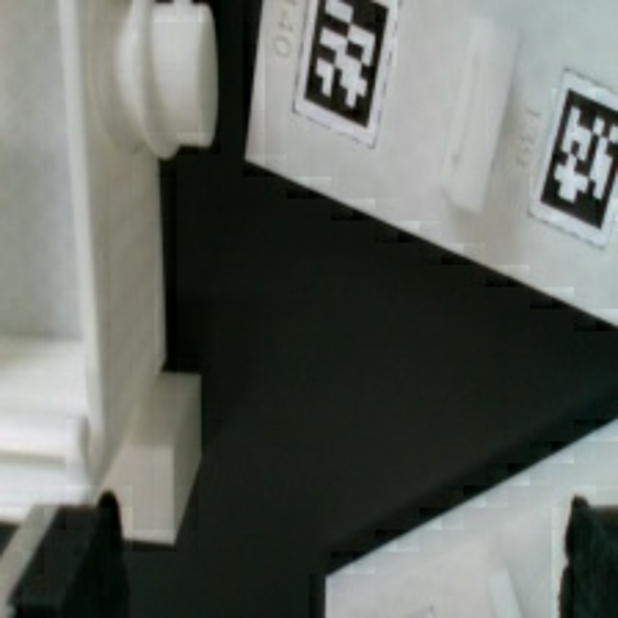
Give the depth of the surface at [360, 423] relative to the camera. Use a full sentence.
From the lens, the surface at [360, 423] is about 16.4 centimeters away.
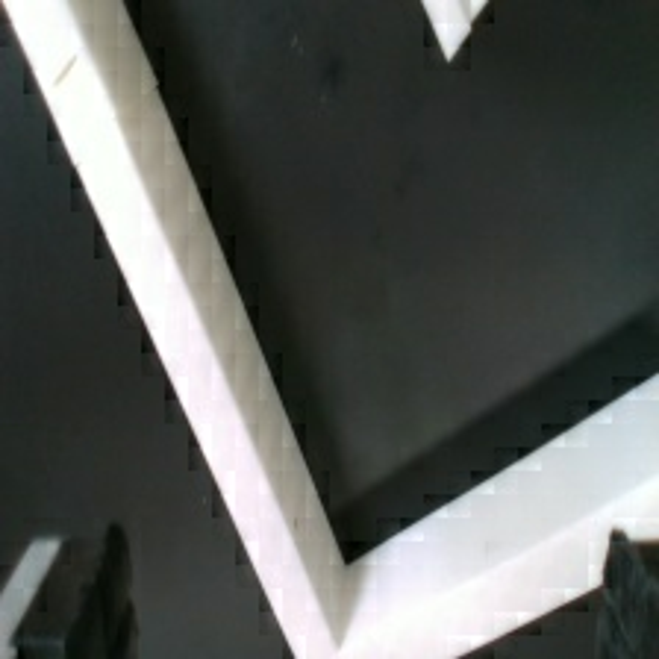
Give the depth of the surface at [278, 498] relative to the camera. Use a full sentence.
From the lens, the surface at [278, 498] is about 18.5 centimeters away.
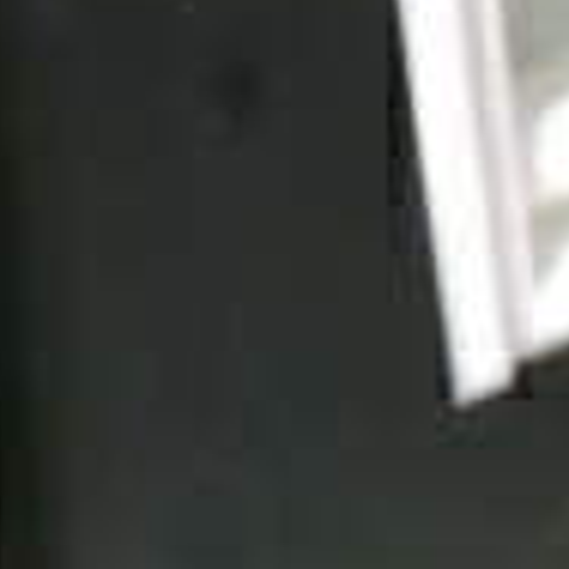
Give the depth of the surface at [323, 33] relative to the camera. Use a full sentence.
From the lens, the surface at [323, 33] is about 16.3 centimeters away.
